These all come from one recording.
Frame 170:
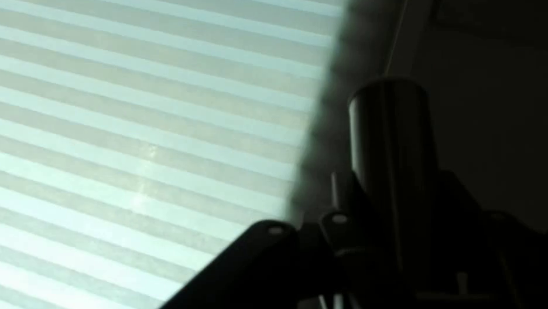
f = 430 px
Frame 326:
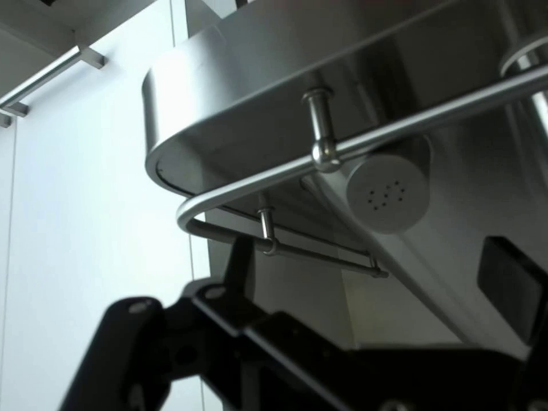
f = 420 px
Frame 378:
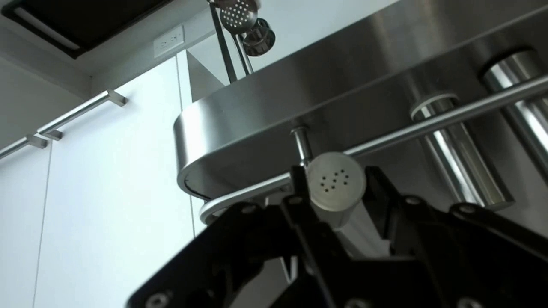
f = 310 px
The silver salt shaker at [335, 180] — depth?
About 16.5cm from the camera.
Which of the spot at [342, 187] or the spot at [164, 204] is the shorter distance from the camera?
The closer one is the spot at [342, 187].
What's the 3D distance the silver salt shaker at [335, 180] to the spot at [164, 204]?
I'd say 33.5cm.
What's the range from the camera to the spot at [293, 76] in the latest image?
21.2cm from the camera.
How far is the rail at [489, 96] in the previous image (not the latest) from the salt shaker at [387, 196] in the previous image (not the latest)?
Estimated: 5.7cm.
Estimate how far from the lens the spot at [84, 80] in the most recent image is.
116.4cm.
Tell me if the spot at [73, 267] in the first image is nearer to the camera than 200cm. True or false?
true
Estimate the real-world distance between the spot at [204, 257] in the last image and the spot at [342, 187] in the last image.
Roughly 8.9cm.
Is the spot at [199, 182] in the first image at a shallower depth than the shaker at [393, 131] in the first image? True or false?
false
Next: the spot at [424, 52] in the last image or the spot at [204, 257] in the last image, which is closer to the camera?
Pretty sure it's the spot at [204, 257] in the last image.
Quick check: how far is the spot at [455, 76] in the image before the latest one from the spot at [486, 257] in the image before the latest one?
~8.9cm
